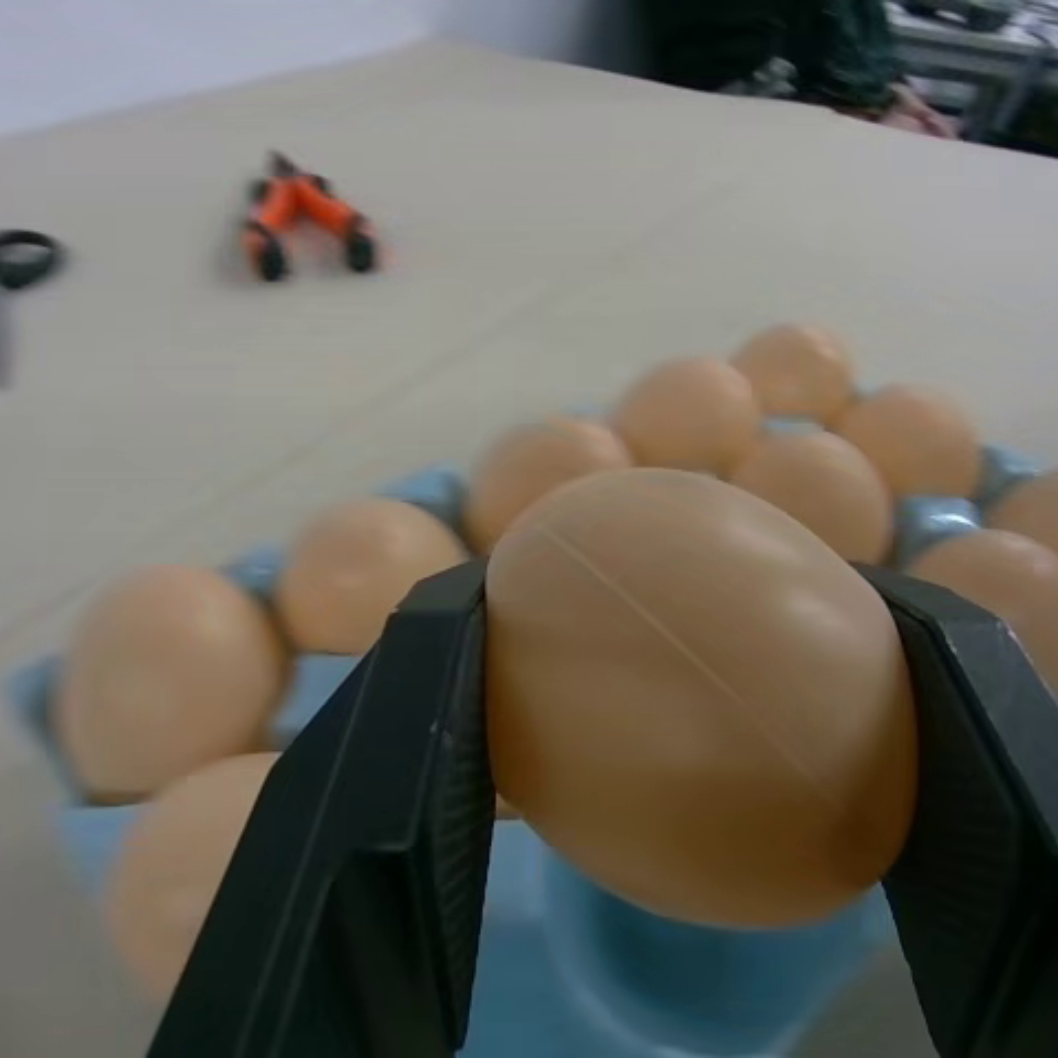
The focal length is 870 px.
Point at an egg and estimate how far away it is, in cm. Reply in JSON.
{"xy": [695, 684], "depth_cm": 7.5}
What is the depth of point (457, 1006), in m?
0.070
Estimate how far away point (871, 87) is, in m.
1.036
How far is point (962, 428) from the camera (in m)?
0.238
